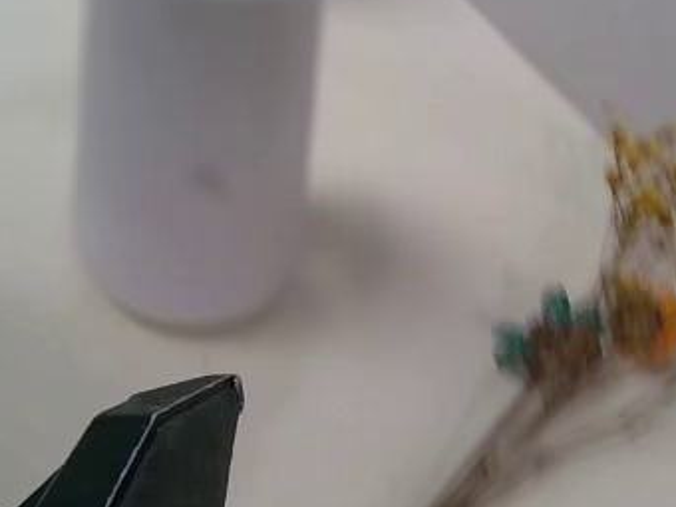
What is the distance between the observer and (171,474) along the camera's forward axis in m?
0.08

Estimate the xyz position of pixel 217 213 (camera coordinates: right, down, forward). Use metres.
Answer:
(-0.036, -0.012, 0.246)

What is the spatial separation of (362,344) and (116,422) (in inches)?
9.28

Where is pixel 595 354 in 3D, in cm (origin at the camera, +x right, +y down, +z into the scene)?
(10.4, 4.1, 31.0)

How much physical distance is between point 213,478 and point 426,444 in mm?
206

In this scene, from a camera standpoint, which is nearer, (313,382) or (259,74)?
(259,74)

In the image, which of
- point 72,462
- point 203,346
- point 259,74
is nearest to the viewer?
point 72,462

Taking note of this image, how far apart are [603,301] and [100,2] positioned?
0.771 ft

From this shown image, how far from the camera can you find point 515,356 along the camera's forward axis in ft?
1.03

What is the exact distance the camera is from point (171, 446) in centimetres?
7.9

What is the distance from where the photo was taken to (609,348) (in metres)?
0.31

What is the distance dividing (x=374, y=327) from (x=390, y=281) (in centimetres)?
2.5

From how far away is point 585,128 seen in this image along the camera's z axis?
41.8 cm

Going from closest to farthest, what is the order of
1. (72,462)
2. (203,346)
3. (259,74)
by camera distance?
(72,462) → (259,74) → (203,346)

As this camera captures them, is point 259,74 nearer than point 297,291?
Yes

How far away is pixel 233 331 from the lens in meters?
0.30

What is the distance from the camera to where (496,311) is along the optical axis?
0.33 m

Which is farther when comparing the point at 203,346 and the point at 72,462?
the point at 203,346

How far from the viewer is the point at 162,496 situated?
75mm

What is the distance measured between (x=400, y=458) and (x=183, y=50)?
6.30 inches

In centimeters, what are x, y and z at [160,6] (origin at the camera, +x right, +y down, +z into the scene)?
(-4.2, -5.8, 19.8)

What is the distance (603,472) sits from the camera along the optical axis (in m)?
0.30
